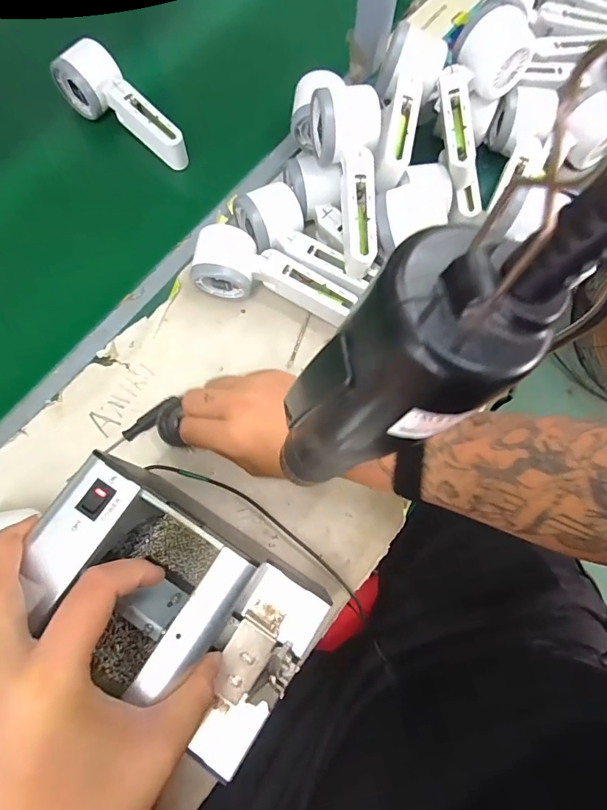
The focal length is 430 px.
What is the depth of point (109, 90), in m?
0.452
